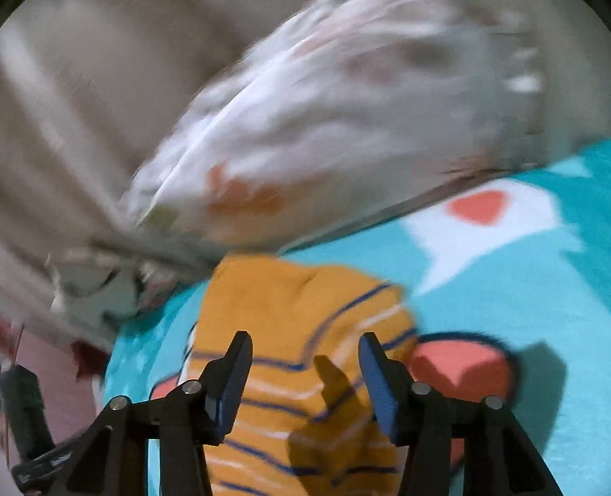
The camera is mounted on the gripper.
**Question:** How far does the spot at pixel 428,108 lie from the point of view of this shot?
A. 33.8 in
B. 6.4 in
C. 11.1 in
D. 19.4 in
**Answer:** B

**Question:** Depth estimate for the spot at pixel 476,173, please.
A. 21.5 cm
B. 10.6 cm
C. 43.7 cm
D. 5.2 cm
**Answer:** A

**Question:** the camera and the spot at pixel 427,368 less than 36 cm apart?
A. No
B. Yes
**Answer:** B

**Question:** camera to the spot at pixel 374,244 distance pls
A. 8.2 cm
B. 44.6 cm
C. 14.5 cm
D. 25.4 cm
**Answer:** D

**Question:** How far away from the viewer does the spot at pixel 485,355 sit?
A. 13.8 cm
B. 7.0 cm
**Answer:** A

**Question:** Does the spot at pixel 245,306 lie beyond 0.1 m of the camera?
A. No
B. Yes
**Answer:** B

